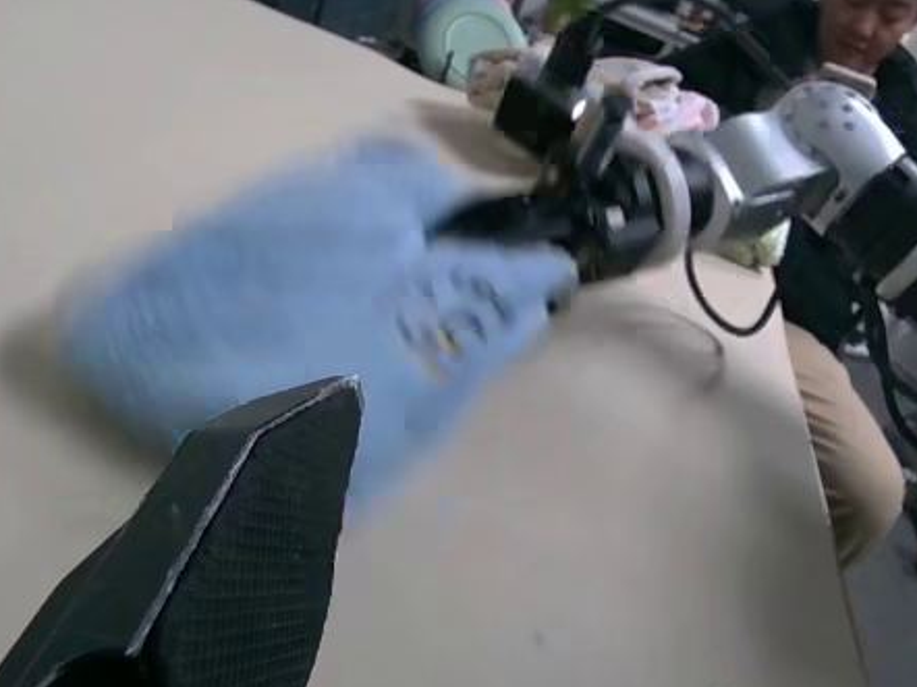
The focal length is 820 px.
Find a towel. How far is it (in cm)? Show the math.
Position in the image: (303, 299)
Edge pixels: (216, 210), (440, 434)
Apparent size = sqrt((440 - 216)**2 + (434 - 210)**2) = 317 px
Actual size ~ 11.4 cm
Depth = focal length * actual size / apparent size = 820 * 11.4 / 317 = 29.5 cm
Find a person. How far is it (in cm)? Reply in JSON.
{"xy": [872, 7], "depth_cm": 123.9}
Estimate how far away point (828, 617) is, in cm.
31.2
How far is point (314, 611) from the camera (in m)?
0.085
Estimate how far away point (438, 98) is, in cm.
74.4
